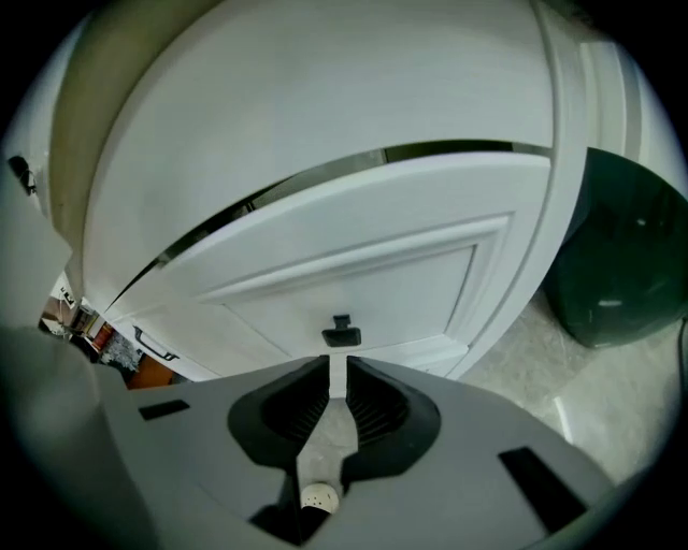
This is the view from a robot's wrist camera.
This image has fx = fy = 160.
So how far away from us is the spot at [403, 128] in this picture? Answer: 1.7 inches.
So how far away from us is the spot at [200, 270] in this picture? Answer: 3.4 inches.
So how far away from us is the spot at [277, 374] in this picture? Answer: 3.1 inches.
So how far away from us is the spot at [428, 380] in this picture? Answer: 2.8 inches.
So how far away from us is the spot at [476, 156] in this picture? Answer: 1.9 inches.
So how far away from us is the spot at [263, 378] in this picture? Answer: 2.9 inches.
